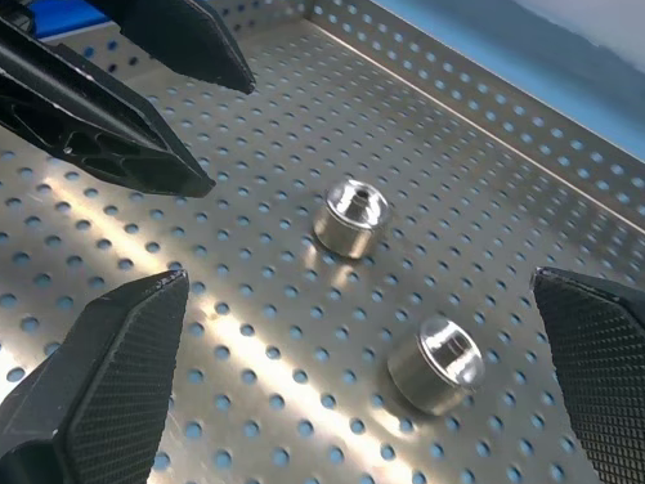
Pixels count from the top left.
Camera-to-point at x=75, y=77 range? 12.9 centimeters.
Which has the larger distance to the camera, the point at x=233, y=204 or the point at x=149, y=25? The point at x=233, y=204.
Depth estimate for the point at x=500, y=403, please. 24.2 centimeters.
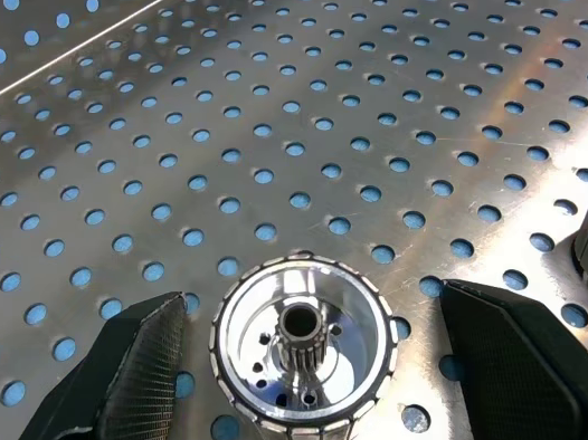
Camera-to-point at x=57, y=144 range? 16.3 centimeters.
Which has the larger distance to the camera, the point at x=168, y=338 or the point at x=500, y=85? The point at x=500, y=85.
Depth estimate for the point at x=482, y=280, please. 11.8 centimeters.
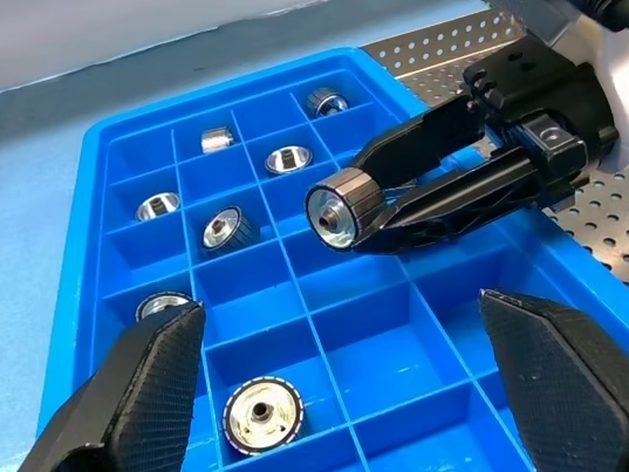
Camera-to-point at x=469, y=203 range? 17.0 centimeters.
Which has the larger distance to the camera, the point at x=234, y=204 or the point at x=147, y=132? The point at x=147, y=132.
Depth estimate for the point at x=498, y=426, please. 16.7 centimeters.
